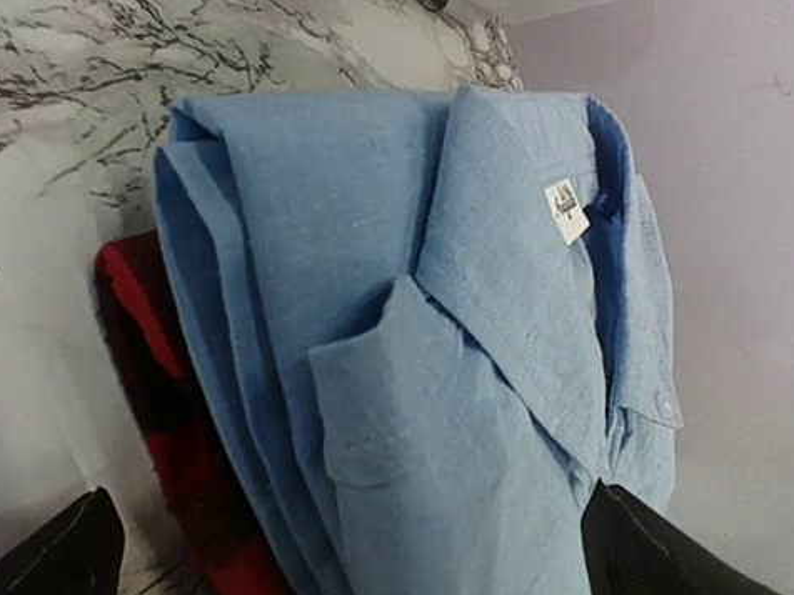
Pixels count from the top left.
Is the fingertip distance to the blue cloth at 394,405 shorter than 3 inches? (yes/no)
yes
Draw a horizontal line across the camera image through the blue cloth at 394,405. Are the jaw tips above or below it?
below
